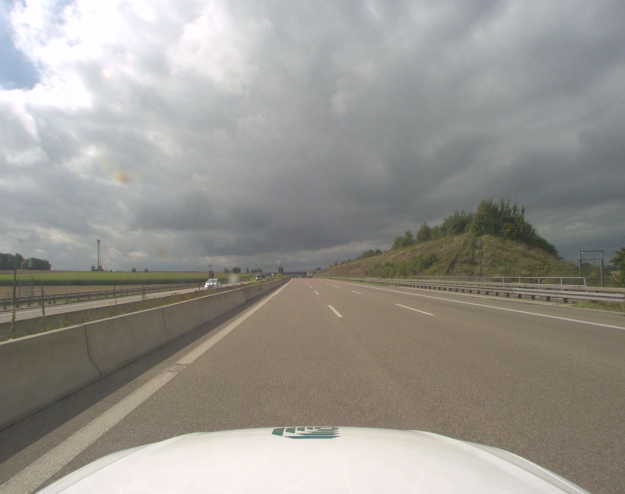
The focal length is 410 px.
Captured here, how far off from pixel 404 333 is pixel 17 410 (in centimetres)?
846

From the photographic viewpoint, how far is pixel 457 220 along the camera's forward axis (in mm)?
75009

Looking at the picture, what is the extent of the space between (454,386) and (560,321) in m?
9.50

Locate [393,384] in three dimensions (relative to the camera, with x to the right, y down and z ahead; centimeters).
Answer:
(110, 187, 553)

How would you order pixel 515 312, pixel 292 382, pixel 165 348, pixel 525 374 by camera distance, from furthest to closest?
1. pixel 515 312
2. pixel 165 348
3. pixel 525 374
4. pixel 292 382

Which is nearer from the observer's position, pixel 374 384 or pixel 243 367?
pixel 374 384

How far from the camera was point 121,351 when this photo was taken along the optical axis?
695 centimetres

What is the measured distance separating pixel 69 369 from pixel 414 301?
19822mm

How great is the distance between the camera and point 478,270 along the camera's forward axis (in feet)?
173

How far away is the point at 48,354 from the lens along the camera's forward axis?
502 centimetres

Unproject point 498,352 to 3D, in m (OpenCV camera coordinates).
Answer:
(3.56, 2.01, 7.81)

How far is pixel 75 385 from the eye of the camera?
5232 mm

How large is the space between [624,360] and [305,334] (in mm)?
6458

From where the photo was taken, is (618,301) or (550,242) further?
(550,242)

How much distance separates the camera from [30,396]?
446 centimetres

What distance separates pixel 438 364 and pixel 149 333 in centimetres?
579

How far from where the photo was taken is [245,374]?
20.2 feet

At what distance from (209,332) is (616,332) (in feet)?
34.8

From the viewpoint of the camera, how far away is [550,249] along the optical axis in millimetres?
66833

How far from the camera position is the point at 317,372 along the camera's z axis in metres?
6.33

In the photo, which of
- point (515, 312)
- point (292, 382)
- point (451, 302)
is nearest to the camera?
point (292, 382)

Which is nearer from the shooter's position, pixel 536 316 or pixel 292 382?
pixel 292 382

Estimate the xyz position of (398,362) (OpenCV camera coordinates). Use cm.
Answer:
(150, 199, 707)
